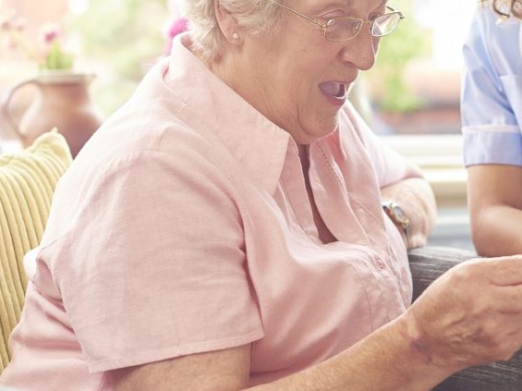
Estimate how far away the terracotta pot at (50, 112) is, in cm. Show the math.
Endpoints: (2, 114), (98, 114)
True span ≈ 20.1 cm
Span in pixels = 98 - 2 = 96 px
Focal length ≈ 1080 px
Distance = focal length · true span / span in pixels = 1080 · 20.1 / 96 = 226.1 cm
